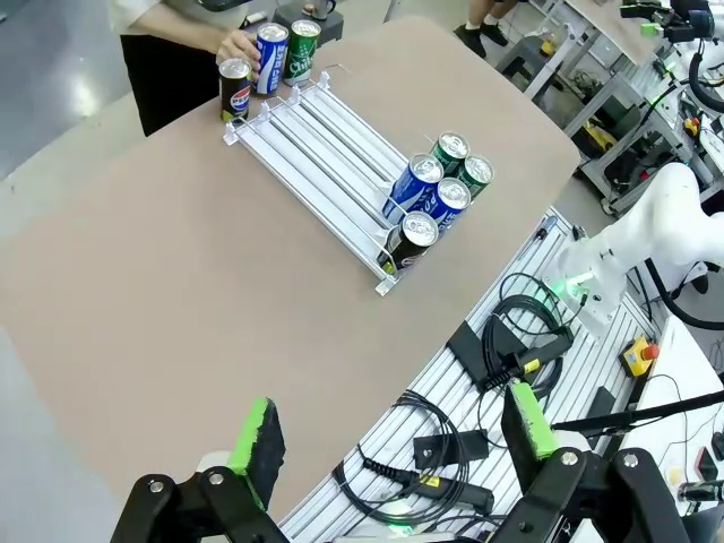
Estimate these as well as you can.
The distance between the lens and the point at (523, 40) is 203.4 centimeters.
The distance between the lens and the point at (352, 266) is 63.1 centimeters.
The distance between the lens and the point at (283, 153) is 66.4 centimeters.
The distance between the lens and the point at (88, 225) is 53.6 centimeters.
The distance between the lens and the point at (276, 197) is 63.7 centimeters.
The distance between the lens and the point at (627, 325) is 94.4 centimeters.
